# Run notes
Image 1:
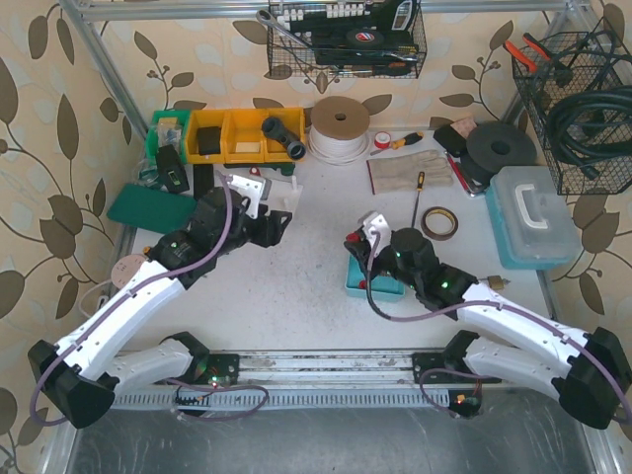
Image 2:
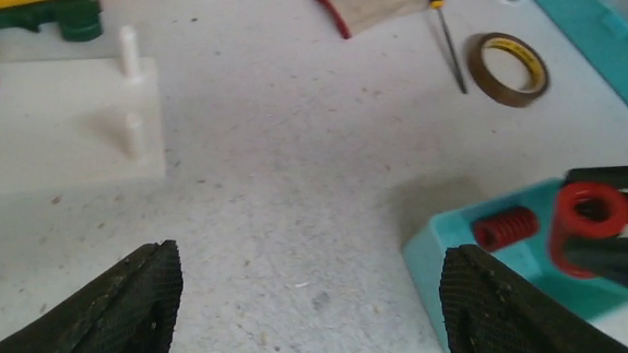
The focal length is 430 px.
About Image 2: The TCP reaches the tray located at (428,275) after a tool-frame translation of 8.9 centimetres to the right, 18.4 centimetres down and 17.8 centimetres forward.
